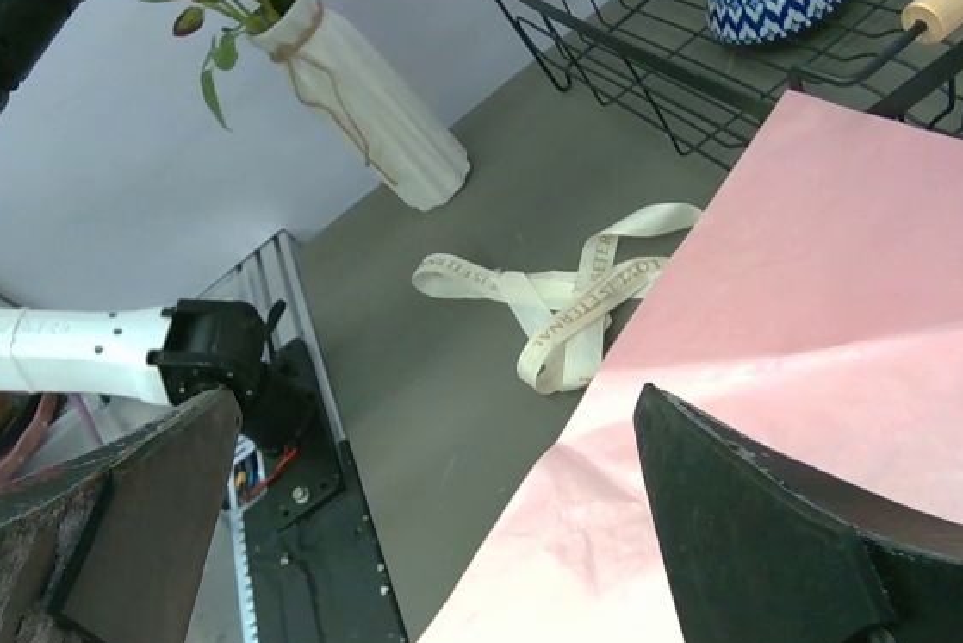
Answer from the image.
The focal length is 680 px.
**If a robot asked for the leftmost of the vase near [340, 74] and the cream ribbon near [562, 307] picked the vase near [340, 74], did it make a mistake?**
no

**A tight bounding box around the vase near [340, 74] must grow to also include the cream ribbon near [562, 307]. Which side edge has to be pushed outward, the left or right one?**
right

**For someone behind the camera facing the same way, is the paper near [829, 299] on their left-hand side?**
no

